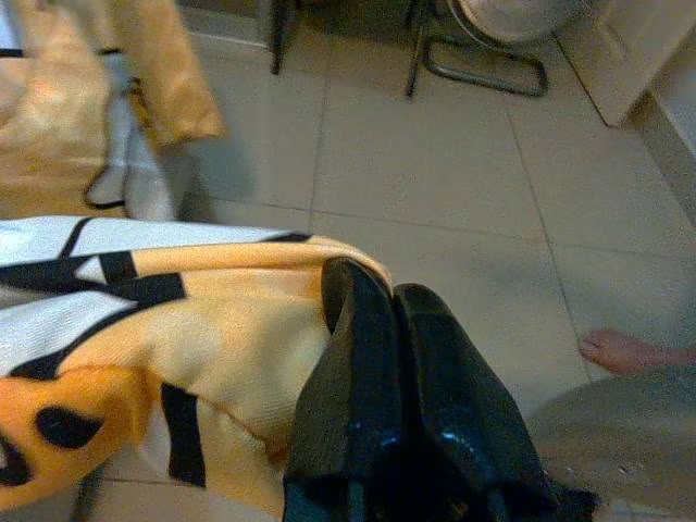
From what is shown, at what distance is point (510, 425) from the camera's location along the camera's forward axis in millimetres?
62

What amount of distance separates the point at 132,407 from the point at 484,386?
7.4 cm

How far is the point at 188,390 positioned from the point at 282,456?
0.078 feet

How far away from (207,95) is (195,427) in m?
0.632

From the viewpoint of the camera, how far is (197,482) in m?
0.097

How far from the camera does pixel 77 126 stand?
0.348 metres

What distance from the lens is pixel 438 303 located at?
0.083 m

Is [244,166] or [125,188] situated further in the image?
[244,166]

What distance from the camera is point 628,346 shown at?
890 millimetres

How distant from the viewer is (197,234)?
0.404 feet

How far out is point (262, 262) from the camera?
0.109 meters

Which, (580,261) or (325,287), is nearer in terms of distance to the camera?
(325,287)

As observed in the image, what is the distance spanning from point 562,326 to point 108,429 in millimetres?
912

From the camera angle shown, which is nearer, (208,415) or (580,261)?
(208,415)

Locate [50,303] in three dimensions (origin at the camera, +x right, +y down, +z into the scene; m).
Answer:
(-0.072, 0.010, 0.106)

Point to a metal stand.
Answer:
(479, 65)

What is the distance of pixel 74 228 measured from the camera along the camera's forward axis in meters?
0.125

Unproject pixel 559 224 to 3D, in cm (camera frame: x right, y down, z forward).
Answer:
(49.0, -8.9, 104.0)

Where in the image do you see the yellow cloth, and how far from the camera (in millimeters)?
(196,325), 98 millimeters
